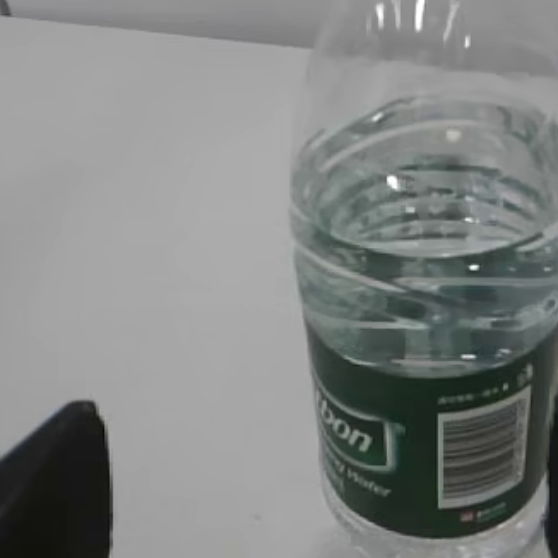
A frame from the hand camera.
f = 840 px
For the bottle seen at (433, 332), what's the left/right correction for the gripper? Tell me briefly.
Just about 2.1 cm to the right.
